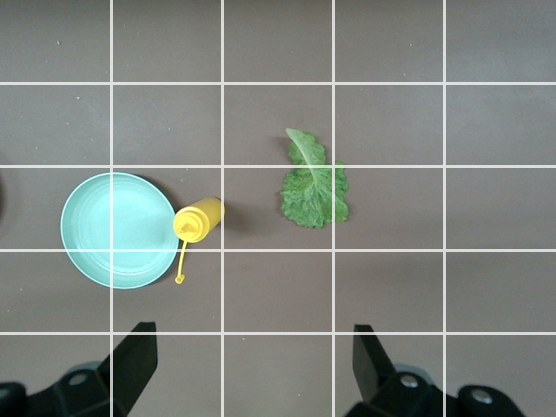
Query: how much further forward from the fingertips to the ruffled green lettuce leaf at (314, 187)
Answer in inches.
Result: 15.3
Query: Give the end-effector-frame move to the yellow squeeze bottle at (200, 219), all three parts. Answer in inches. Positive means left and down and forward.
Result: 3.4, -0.7, 10.4
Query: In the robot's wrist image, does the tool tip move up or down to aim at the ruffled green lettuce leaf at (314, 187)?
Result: up
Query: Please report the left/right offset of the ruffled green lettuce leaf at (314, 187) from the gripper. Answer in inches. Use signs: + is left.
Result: -2.8
